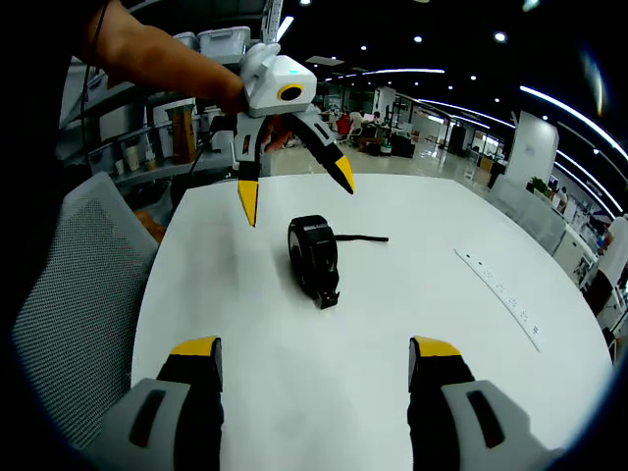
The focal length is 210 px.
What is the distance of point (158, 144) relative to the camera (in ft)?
2.854

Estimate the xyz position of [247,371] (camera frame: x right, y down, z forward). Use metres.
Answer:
(-0.071, 0.134, 0.175)

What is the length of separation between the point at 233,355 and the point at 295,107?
0.288 meters

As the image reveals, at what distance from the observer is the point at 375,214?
0.464 m

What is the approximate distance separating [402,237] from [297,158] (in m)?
3.367

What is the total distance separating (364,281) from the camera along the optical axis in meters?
0.295

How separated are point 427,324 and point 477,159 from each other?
6365mm

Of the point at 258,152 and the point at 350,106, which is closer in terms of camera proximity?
the point at 258,152

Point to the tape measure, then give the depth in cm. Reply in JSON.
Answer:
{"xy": [314, 256], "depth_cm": 22.9}

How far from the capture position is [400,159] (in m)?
4.128

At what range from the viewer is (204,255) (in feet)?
1.007

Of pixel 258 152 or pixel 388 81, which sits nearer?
pixel 258 152

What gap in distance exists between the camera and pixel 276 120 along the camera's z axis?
234mm

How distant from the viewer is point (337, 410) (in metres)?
0.150

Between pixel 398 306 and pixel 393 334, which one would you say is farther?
pixel 398 306

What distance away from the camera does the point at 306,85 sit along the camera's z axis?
0.561 ft

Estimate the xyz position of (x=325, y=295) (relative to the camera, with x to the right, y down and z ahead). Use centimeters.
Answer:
(1.0, 6.5, 24.5)

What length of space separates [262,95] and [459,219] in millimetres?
595
